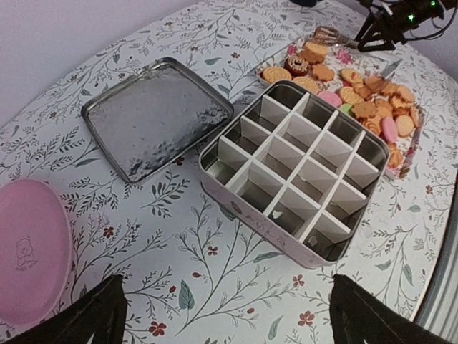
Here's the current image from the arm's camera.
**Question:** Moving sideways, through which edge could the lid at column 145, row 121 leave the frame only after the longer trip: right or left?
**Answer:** right

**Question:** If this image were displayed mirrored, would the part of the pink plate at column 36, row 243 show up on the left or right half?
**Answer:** right

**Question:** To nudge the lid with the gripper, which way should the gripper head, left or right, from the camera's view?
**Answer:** left

